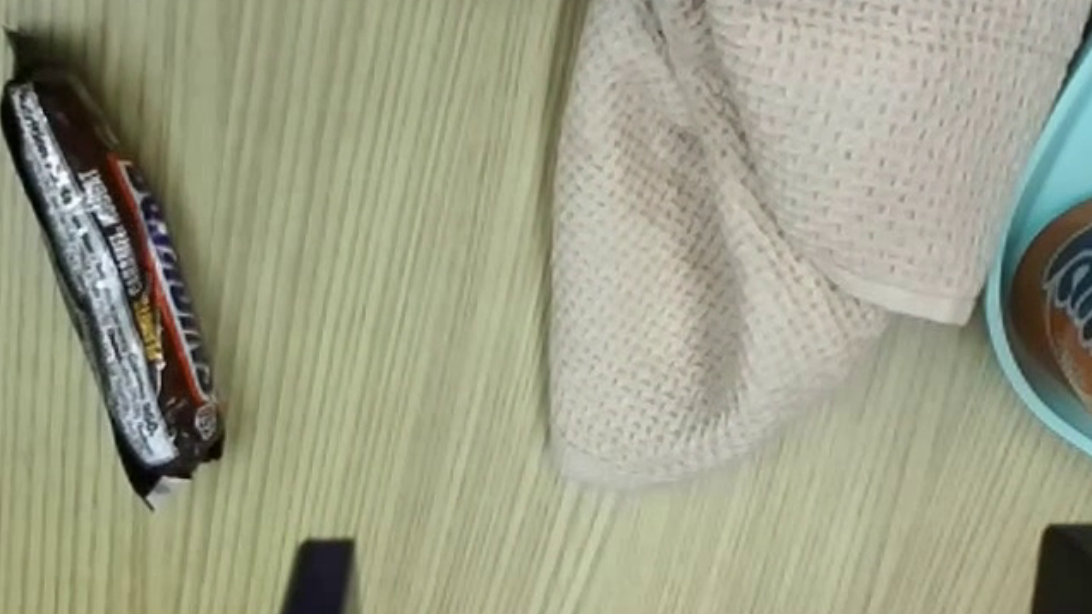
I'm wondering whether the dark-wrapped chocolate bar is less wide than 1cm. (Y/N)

N.

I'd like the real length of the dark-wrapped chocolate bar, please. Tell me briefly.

I'd put the dark-wrapped chocolate bar at 13.0cm.

